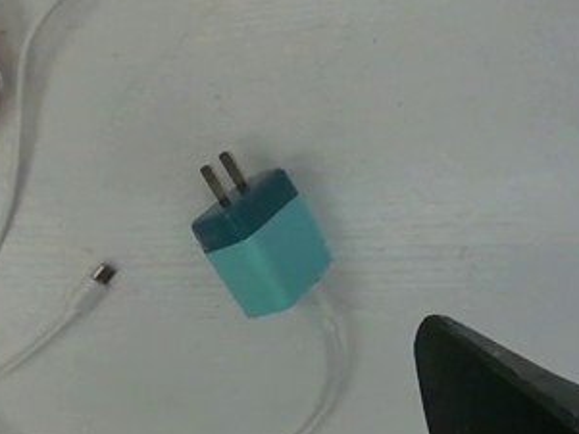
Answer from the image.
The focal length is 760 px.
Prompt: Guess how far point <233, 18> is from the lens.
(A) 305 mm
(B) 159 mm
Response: A

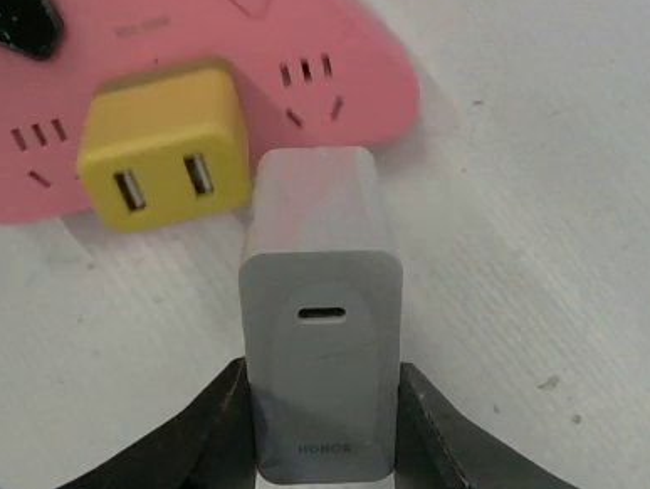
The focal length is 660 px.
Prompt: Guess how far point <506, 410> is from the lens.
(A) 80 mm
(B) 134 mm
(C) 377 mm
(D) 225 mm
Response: D

